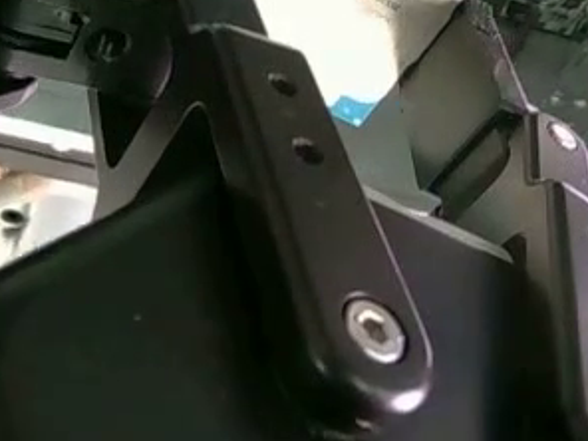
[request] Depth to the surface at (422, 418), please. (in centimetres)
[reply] 8.1 cm, roughly.
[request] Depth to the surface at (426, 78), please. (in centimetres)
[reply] 16.0 cm, roughly.
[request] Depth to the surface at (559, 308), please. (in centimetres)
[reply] 9.5 cm, roughly.
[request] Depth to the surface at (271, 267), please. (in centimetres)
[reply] 7.9 cm, roughly.
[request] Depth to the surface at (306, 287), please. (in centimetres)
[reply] 7.6 cm, roughly.
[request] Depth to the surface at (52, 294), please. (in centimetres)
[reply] 7.0 cm, roughly.
